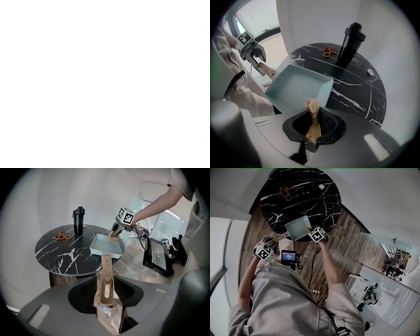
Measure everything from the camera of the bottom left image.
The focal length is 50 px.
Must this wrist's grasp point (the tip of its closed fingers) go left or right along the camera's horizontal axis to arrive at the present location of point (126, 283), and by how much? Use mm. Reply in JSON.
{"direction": "right", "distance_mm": 22}

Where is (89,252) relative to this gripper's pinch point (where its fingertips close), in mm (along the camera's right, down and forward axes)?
(-84, -49, 139)

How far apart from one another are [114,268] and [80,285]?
109.9 cm

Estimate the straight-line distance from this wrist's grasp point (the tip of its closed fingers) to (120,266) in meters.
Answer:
1.126

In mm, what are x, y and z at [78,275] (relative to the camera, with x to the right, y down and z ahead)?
(-96, 84, 154)

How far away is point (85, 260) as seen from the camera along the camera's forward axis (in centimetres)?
20.6

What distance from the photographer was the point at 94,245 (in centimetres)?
30.8

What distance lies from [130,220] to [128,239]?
2.840 metres

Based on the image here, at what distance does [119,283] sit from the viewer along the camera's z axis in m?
0.075

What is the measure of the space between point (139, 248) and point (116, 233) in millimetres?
2384

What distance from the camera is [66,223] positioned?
0.629m

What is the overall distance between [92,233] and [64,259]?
351 mm

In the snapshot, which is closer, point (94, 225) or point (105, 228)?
point (94, 225)

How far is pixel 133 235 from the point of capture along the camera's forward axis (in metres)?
3.115

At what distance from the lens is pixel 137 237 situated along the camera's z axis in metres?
3.576

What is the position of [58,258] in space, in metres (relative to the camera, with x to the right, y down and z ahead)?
(-0.204, 0.030, 0.173)

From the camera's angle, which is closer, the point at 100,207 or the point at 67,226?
the point at 67,226

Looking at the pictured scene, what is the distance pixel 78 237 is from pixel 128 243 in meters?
2.334

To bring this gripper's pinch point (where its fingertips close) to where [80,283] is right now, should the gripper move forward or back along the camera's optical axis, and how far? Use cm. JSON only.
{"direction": "back", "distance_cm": 5.2}

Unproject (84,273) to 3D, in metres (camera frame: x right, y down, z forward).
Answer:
(-0.073, 0.077, 0.164)

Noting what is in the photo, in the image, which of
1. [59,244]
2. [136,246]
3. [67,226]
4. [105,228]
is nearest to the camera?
[59,244]

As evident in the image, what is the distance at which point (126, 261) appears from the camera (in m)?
1.304

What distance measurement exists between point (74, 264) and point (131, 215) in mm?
345

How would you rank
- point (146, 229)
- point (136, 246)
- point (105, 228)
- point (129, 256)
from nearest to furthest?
point (105, 228), point (129, 256), point (136, 246), point (146, 229)

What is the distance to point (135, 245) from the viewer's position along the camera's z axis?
2296mm

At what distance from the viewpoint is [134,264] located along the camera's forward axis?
4.151 feet

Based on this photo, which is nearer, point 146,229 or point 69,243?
point 69,243
